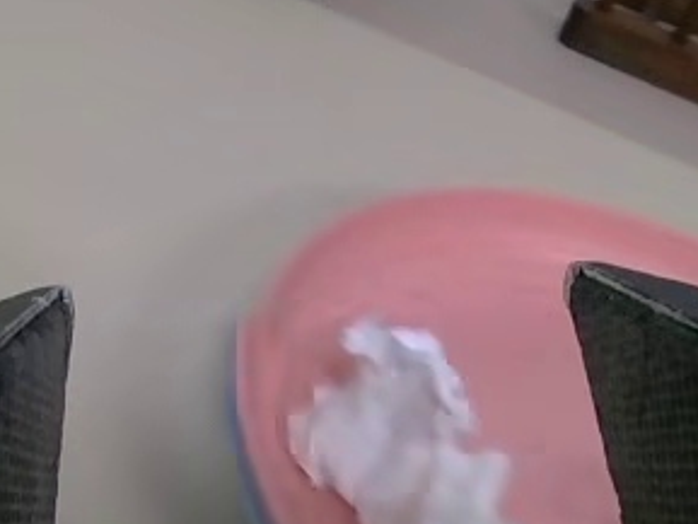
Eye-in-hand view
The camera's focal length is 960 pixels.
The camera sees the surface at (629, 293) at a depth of 0.096 metres.
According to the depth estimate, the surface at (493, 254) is 0.288 metres from the camera.
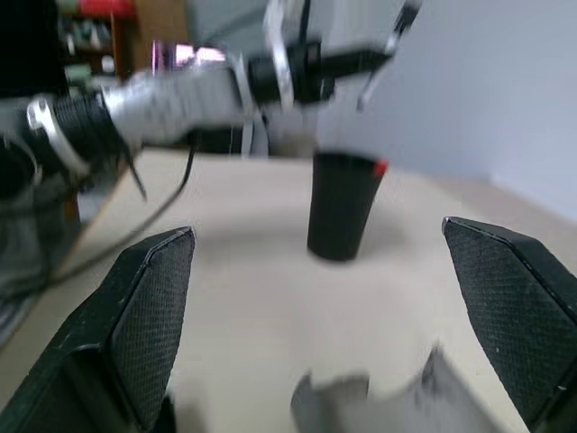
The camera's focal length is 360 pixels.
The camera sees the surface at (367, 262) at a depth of 0.419 metres.
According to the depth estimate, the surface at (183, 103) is 0.300 metres from the camera.
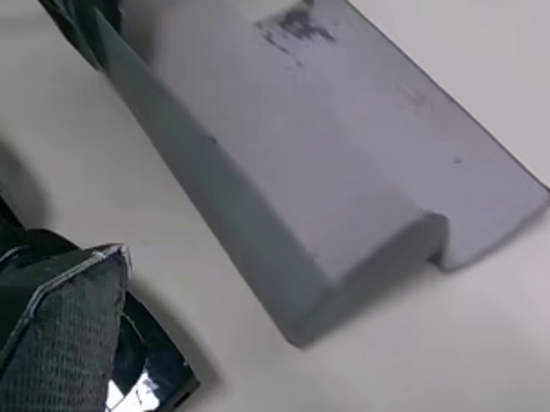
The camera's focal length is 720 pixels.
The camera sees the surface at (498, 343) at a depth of 0.229 metres.
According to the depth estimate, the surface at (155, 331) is 0.193 metres from the camera.
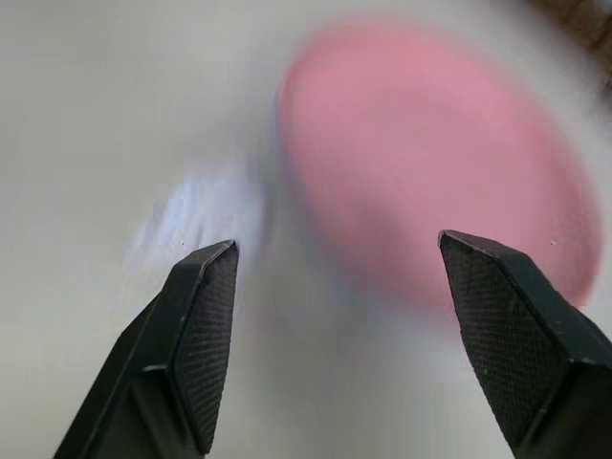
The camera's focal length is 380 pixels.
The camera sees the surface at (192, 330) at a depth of 0.065 metres.
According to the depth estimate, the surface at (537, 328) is 0.061 metres from the camera.
